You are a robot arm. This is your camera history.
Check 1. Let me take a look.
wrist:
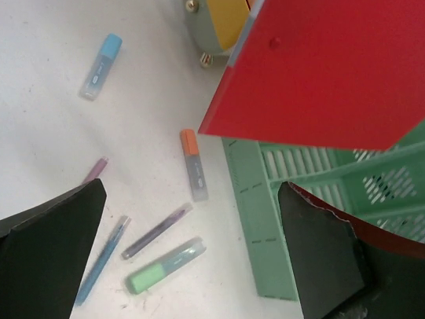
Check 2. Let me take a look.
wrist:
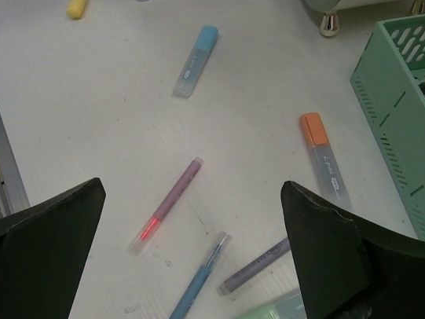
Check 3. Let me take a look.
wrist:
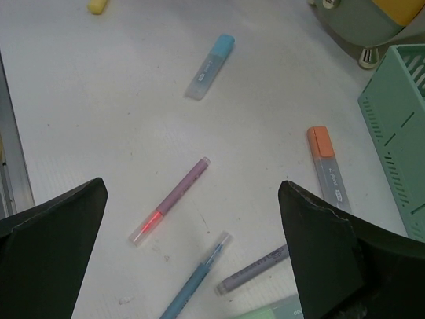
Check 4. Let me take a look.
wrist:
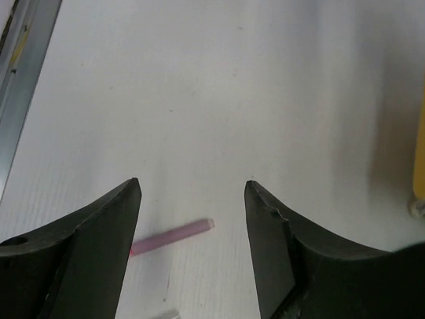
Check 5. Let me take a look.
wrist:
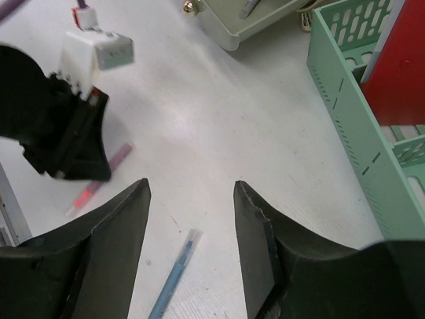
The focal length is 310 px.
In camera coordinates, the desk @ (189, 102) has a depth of 16.0 in.
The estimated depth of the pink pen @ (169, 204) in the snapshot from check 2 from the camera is 12.8 in.
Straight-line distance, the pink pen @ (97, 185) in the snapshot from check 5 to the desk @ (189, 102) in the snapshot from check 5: 6.3 in.
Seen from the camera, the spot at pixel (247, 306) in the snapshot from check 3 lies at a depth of 11.0 in.
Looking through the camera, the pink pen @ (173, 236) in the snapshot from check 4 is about 11.4 in away.
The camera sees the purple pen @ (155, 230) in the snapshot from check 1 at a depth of 17.1 in.
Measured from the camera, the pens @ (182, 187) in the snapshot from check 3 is 13.1 in away.
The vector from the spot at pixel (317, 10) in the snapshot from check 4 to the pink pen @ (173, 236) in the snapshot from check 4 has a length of 14.1 in.
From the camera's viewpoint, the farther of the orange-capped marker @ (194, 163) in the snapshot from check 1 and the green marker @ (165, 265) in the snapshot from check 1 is the orange-capped marker.
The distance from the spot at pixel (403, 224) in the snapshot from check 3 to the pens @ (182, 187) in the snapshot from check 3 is 9.1 in.
